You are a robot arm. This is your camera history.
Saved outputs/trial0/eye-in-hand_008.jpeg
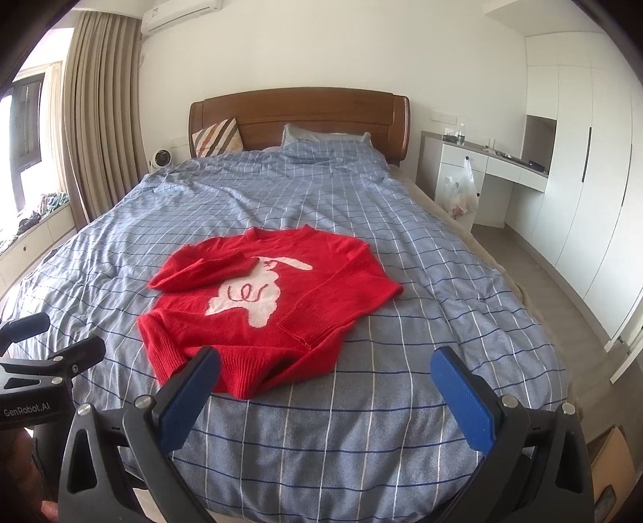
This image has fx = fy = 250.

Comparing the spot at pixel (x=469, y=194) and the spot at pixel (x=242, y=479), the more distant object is the spot at pixel (x=469, y=194).
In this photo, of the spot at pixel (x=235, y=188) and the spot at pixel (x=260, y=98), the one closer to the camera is the spot at pixel (x=235, y=188).
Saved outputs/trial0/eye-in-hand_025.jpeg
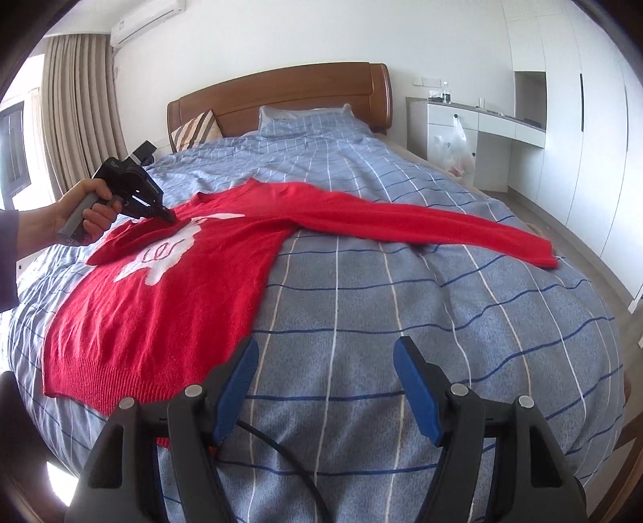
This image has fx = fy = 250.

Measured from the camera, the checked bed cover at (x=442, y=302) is 0.2 metres away.
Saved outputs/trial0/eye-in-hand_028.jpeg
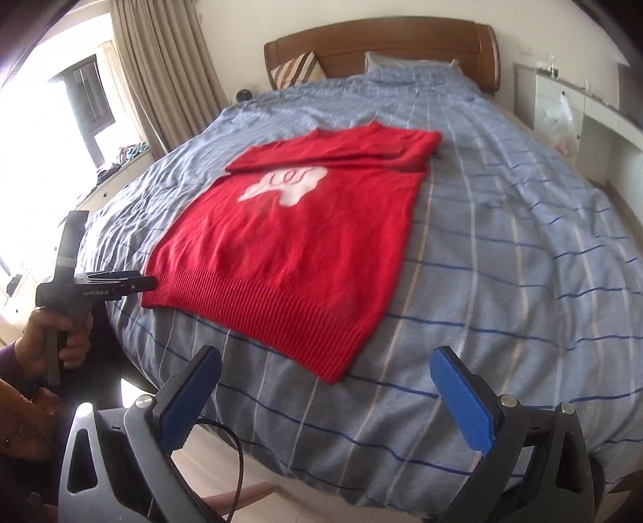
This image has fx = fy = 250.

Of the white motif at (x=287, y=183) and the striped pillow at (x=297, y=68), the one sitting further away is the striped pillow.
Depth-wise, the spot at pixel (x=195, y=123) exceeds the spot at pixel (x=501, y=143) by 1.5 metres.
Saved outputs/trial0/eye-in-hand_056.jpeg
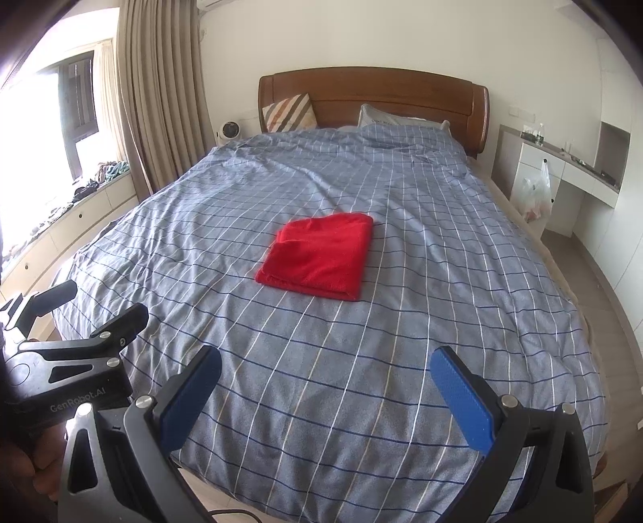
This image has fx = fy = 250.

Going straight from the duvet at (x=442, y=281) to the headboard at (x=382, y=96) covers 1.6 metres.
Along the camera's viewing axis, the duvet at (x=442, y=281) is 0.4 metres out.
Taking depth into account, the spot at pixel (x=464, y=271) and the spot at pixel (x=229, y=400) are 0.5 metres apart.
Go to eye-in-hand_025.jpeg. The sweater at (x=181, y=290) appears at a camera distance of 0.2 metres.
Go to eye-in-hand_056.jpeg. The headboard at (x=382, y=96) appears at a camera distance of 1.4 metres.
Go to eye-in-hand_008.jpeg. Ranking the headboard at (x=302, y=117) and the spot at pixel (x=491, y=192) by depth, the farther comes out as the spot at pixel (x=491, y=192).
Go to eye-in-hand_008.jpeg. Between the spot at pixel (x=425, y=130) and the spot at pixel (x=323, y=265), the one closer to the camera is the spot at pixel (x=323, y=265).
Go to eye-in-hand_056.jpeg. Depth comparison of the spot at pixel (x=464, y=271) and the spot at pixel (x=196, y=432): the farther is the spot at pixel (x=464, y=271).
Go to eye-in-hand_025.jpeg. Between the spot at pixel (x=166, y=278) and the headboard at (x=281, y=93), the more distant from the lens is the headboard at (x=281, y=93).
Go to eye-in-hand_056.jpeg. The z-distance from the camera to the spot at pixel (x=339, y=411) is 0.3 metres.
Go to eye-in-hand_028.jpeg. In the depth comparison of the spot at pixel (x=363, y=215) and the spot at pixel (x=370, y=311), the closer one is the spot at pixel (x=370, y=311).
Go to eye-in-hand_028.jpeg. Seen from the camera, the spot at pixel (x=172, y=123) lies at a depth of 1.6 metres.
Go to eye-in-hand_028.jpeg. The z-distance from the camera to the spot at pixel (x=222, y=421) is 0.2 metres.
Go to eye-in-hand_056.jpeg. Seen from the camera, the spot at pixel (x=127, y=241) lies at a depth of 0.6 metres.
